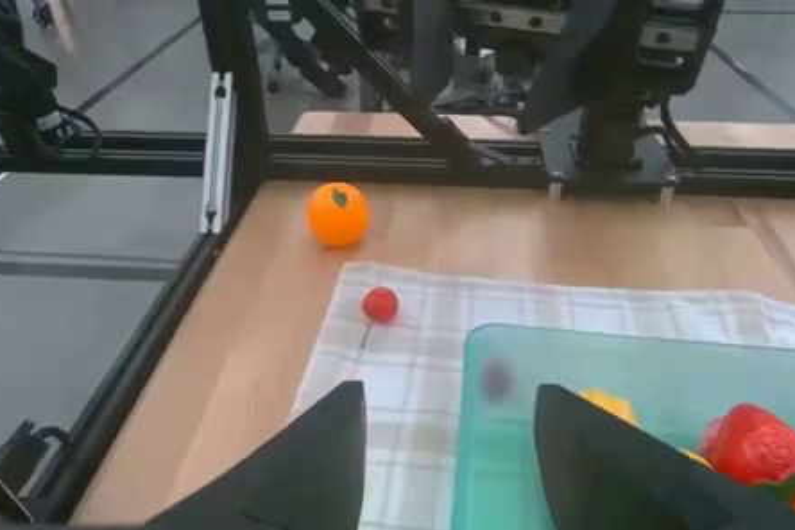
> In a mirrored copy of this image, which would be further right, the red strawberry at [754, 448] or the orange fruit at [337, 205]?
the orange fruit
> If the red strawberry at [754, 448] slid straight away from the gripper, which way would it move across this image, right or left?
right
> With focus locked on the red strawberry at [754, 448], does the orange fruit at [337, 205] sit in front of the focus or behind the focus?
behind the focus
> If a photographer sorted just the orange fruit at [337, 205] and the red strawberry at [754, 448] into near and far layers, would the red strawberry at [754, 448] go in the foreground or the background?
the foreground
